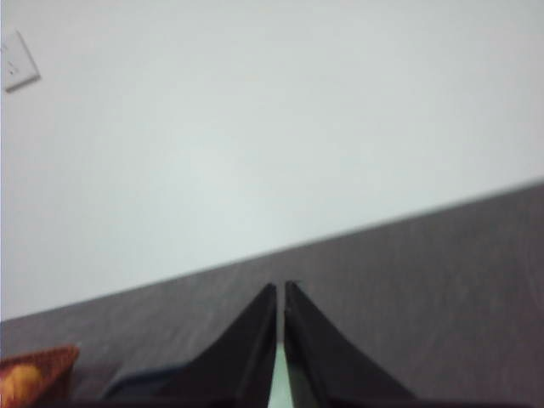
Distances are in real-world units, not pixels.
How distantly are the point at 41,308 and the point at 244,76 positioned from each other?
2.368ft

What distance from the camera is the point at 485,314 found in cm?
41.2

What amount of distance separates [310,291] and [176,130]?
0.404m

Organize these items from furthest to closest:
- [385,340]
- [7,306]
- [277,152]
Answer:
[7,306]
[277,152]
[385,340]

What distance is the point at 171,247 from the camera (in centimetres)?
82.8

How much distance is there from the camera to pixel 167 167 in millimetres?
771

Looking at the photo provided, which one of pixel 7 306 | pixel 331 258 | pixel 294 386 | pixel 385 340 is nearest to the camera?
pixel 294 386

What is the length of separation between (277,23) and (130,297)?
2.022 feet

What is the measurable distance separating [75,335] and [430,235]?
66.5 cm

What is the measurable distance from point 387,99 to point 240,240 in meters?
0.396

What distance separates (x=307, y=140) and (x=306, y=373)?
66.2cm

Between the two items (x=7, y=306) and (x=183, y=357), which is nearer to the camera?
(x=183, y=357)

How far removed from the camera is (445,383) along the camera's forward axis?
34.4 centimetres

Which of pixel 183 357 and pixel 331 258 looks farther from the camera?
pixel 331 258

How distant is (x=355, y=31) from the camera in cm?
65.3

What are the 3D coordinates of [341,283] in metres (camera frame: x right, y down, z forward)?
(0.093, 0.121, 0.577)

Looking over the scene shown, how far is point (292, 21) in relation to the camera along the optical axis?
66.1 centimetres

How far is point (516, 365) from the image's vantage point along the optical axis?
338mm

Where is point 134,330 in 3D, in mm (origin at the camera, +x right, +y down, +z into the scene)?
(-245, 216, 655)

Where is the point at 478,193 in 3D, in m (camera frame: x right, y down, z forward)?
(0.365, -0.018, 0.709)

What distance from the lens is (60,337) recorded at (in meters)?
0.730

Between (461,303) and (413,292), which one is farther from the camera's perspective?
(413,292)

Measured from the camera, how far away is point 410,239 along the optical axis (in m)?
0.647
